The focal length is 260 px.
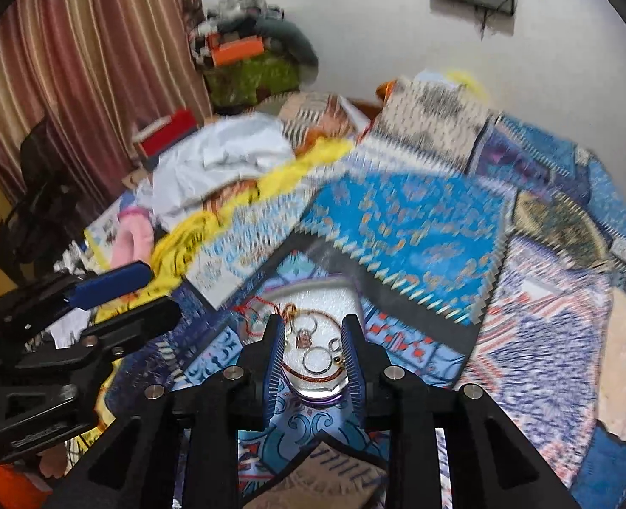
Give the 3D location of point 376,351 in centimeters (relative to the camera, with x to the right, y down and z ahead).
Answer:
(2.4, 3.6, 9.2)

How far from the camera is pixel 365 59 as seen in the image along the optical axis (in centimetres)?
116.4

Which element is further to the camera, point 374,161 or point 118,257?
point 118,257

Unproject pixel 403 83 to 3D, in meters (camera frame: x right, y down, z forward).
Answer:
(0.212, -0.398, 0.491)

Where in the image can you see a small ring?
[304, 338]

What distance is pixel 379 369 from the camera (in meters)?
0.081

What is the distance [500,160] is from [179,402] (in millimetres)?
644

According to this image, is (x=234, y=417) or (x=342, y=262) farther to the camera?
(x=342, y=262)

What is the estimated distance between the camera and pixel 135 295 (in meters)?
0.477

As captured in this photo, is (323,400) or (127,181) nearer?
(323,400)

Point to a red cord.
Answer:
(260,306)

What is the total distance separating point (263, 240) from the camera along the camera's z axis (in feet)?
1.007

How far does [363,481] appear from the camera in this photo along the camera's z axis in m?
0.111

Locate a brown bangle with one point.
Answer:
(314, 379)

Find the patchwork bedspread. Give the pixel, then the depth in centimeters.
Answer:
[424,233], 26.6 centimeters

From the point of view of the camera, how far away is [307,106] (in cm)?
90.4

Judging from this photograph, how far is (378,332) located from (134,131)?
1.753 m

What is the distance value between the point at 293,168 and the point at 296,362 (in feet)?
1.161

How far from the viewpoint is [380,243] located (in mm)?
264

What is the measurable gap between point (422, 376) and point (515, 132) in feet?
2.073

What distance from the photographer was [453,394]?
0.217ft
